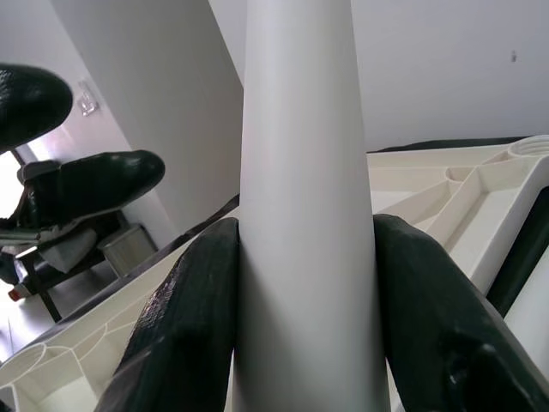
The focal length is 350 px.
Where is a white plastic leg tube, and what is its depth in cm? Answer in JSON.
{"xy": [310, 355], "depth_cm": 6.7}
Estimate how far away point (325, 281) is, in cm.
7.0
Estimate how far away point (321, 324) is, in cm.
6.8
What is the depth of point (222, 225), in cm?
8.8
